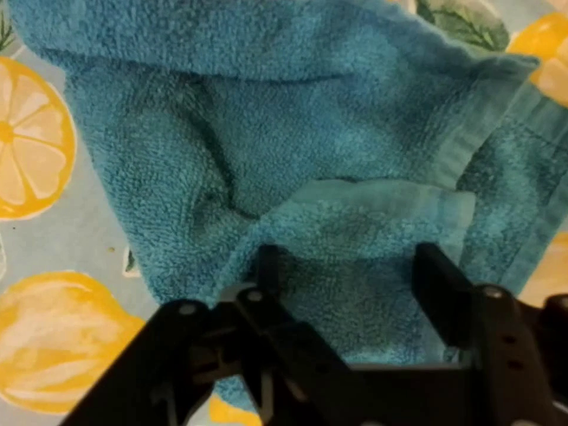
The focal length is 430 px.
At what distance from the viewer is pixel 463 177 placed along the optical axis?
17.5cm

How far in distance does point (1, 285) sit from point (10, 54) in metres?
0.110

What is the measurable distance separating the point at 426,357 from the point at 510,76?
0.109m

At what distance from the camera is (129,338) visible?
0.648 feet

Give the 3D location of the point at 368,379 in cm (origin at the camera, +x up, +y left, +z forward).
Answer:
(-3.5, -1.8, 9.1)

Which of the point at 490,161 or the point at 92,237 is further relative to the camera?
the point at 92,237

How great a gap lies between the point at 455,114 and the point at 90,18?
14.4cm

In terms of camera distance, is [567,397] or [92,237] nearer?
[567,397]

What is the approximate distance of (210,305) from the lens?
0.567ft

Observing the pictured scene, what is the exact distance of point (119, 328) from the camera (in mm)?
198

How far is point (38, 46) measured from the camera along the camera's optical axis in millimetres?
173

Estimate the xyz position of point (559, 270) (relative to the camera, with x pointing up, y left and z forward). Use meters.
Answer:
(-0.023, -0.110, 0.176)

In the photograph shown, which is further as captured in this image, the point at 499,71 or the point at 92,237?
the point at 92,237

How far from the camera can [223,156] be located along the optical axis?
0.601 ft

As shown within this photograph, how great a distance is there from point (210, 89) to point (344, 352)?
119mm

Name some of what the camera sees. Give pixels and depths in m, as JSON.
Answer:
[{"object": "blue towel", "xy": [304, 130], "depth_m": 0.179}]

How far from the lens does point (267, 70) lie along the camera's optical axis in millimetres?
173

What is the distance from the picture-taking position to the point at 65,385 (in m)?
0.202
